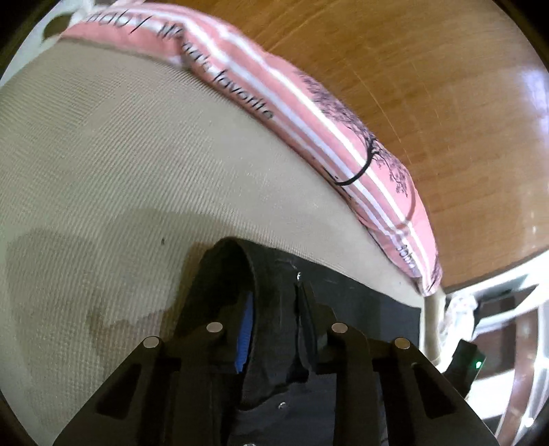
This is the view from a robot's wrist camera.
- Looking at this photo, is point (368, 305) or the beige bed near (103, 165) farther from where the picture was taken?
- Point (368, 305).
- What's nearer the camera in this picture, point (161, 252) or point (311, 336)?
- Point (311, 336).
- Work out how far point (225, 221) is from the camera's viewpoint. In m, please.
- Approximately 0.152 meters.
